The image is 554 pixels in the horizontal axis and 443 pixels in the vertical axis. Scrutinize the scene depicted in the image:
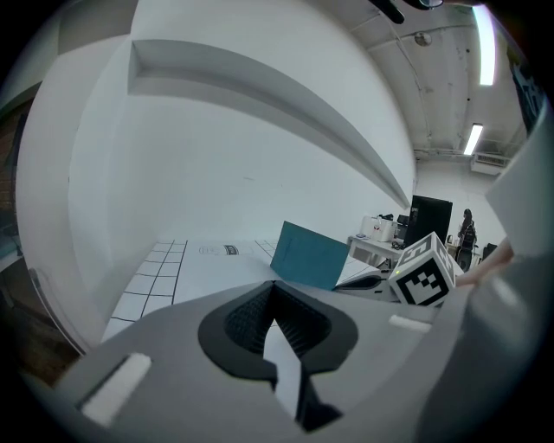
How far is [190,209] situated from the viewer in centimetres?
45.1

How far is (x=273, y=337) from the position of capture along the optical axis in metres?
0.168

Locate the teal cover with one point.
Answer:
(312, 255)

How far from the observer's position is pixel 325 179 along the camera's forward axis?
30.92 inches

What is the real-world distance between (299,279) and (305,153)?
2.080 ft

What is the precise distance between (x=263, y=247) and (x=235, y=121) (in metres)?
0.546

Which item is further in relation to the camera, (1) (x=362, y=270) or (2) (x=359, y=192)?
(2) (x=359, y=192)

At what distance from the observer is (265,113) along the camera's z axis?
50.3 centimetres

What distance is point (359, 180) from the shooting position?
101.8 centimetres

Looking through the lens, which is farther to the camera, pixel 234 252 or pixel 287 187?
pixel 287 187

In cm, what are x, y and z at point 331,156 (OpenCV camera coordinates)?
(36.5, -41.9, 77.1)

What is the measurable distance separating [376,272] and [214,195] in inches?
21.74

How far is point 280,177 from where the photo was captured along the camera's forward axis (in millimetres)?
621

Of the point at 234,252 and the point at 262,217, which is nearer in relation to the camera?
the point at 234,252

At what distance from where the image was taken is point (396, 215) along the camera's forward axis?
2078mm

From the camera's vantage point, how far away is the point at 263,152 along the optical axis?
0.548 meters

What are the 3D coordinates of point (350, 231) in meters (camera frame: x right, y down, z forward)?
(0.681, 0.107, 1.095)

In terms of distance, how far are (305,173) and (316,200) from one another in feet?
0.603
